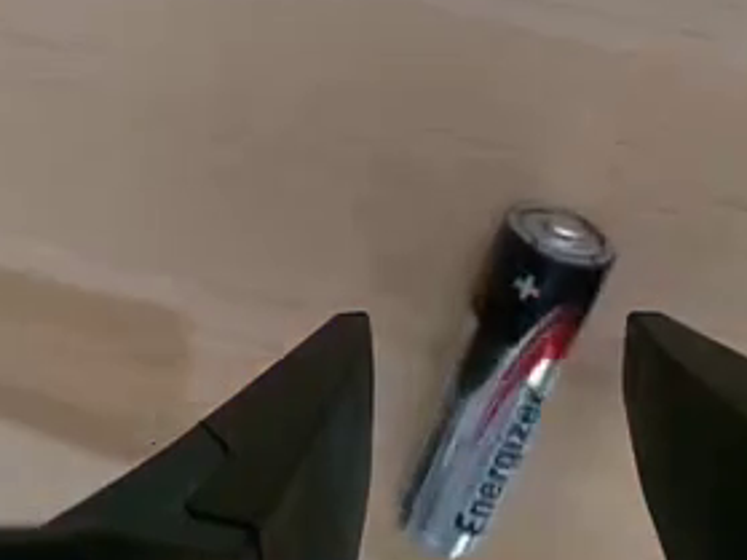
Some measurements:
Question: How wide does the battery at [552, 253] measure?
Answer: Around 13 mm.

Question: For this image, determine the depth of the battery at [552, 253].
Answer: Around 109 mm.

